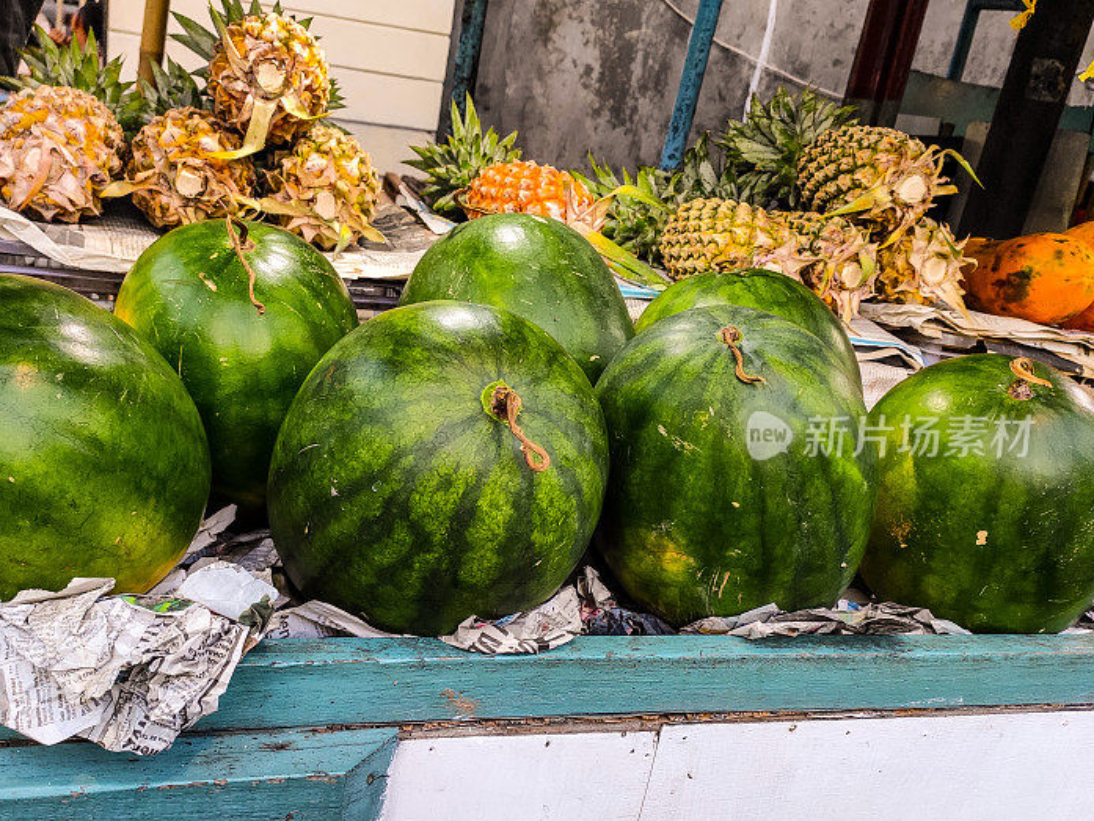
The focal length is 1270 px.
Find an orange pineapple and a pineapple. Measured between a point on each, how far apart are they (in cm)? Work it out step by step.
Orange pineapple: at (499, 178), depth ~ 167.2 cm
Pineapple: at (773, 248), depth ~ 160.4 cm
Difference across the image ~ 35.7 cm
Depth difference = 167.2 - 160.4 = 6.8 cm
Distance = sqrt(difference across the image**2 + depth difference**2) = sqrt(35.7**2 + 6.8**2) = 36.3 cm
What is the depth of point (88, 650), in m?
0.712
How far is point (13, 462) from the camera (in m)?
0.714
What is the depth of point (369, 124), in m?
2.005
